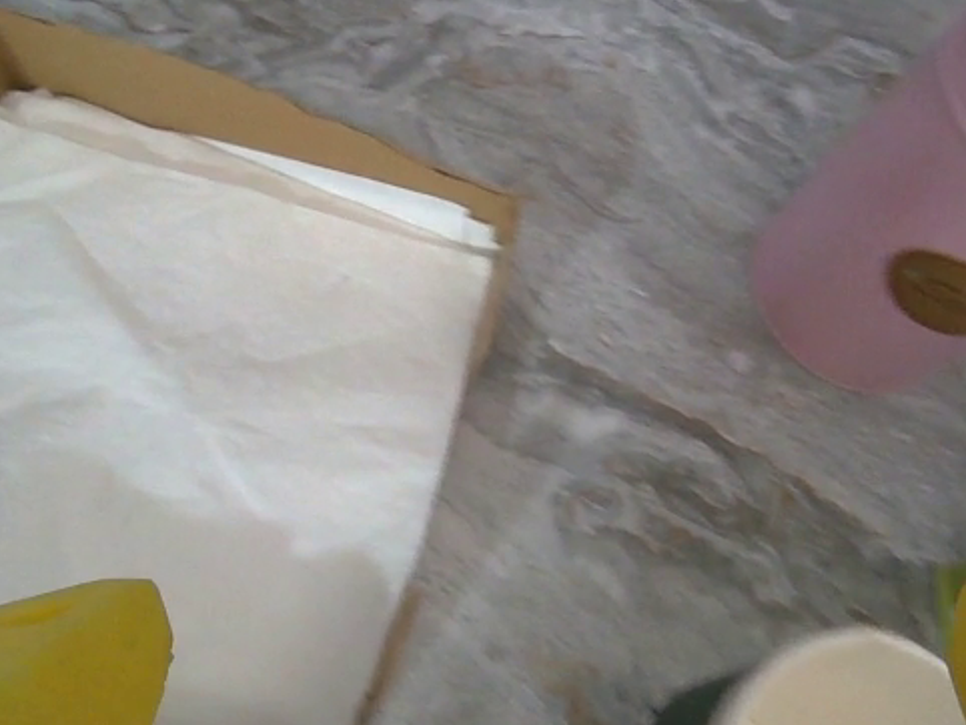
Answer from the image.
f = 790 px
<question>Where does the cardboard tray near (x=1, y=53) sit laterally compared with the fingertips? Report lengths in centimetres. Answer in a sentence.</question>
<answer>To line the gripper up with the cardboard tray near (x=1, y=53), it needs to move 20.6 cm left.</answer>
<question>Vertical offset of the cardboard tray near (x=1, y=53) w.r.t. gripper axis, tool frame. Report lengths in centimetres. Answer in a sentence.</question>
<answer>In the gripper's frame, the cardboard tray near (x=1, y=53) sits relative to its pointing line, up or down, at 4.0 cm up.</answer>
